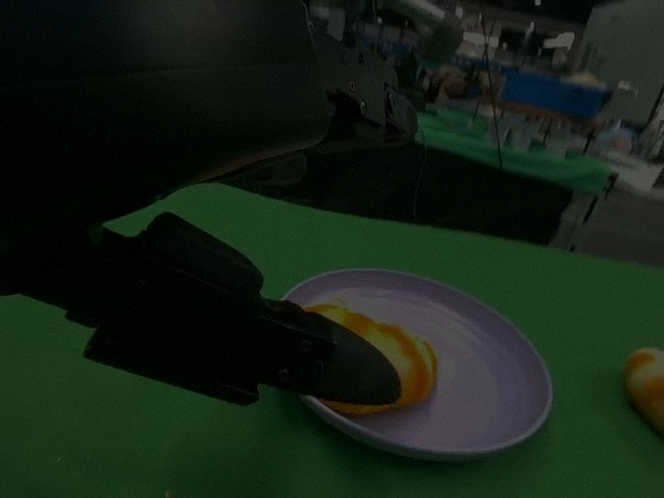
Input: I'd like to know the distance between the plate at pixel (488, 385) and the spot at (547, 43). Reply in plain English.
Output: 568.4 centimeters
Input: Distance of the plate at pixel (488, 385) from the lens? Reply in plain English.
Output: The plate at pixel (488, 385) sits about 28.9 centimeters away.
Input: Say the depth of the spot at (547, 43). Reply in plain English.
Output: Approximately 477.6 centimeters.
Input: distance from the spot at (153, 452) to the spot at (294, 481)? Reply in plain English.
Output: 7.2 centimeters or so.
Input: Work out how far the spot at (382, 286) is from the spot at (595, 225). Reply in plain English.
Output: Around 98.9 centimeters, point to point.
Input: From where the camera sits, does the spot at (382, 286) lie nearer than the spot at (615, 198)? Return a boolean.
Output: True
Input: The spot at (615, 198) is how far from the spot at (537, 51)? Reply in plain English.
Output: Estimated: 467.7 centimeters.
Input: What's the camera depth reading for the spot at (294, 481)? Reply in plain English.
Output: That's 20.0 centimeters.
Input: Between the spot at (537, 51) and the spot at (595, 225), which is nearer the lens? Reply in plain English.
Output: The spot at (595, 225) is in front.
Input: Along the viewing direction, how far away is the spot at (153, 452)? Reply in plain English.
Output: Roughly 20.2 centimeters from the viewpoint.
